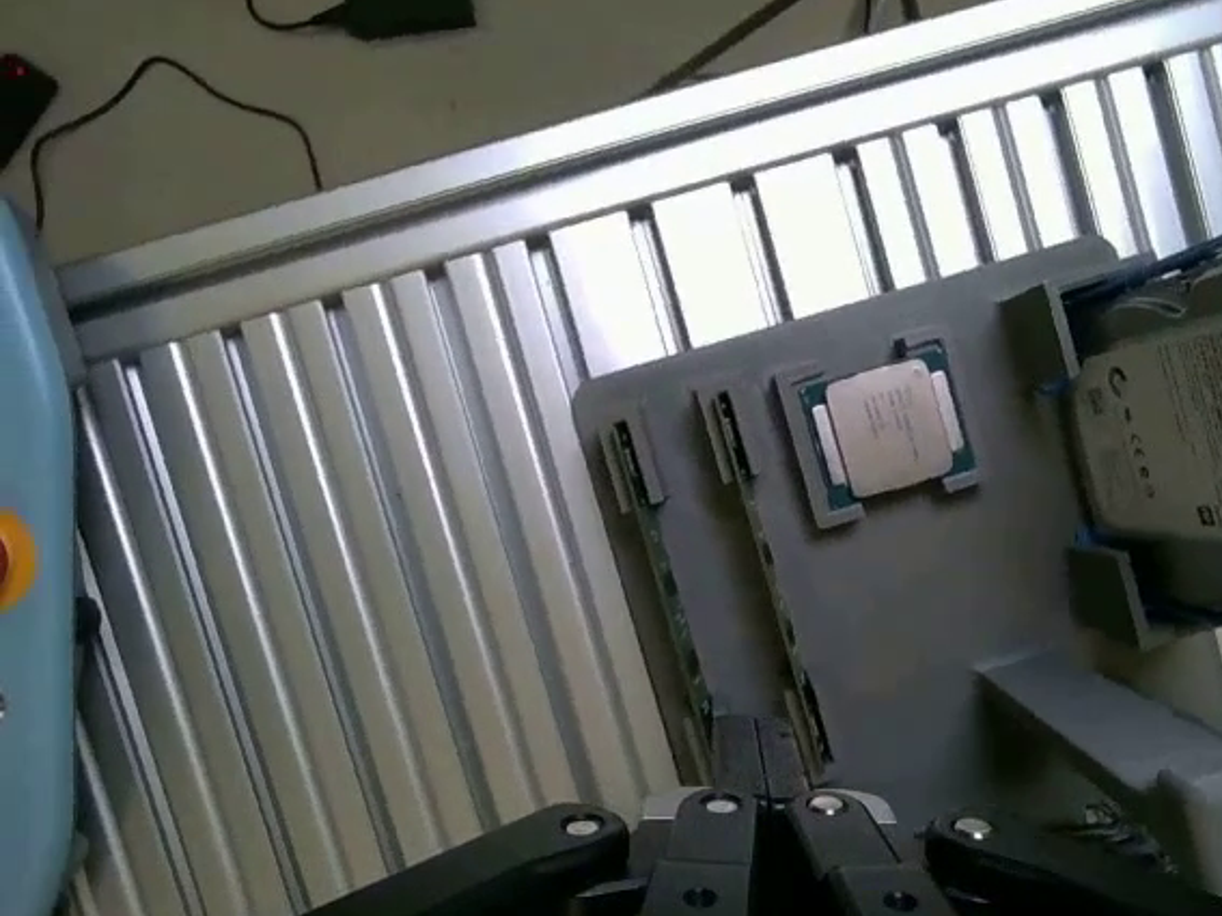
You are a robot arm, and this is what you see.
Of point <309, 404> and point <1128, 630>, point <309, 404> is lower.
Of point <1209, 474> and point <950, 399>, point <1209, 474> is higher.
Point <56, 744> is thirty-eight millimetres above the table.
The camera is three hundred twenty-one millimetres above the table.
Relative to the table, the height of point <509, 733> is zero millimetres.
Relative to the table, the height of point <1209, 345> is one hundred two millimetres.
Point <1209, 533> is eighty millimetres above the table.
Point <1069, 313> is thirty-four millimetres above the table.
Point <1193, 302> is one hundred millimetres above the table.
